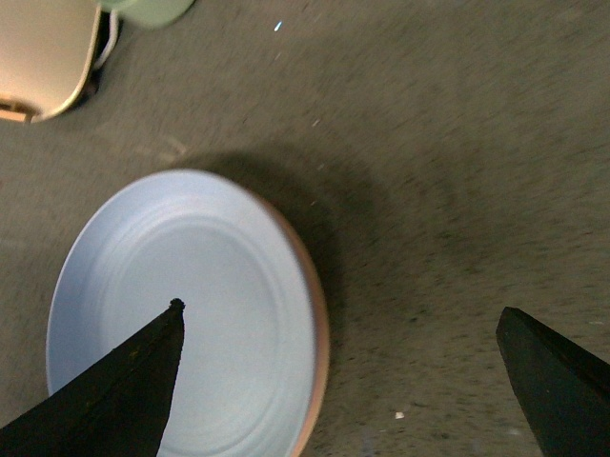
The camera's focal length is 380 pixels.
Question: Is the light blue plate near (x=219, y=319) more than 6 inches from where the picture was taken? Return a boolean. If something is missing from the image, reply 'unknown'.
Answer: True

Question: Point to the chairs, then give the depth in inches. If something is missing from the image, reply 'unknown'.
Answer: unknown

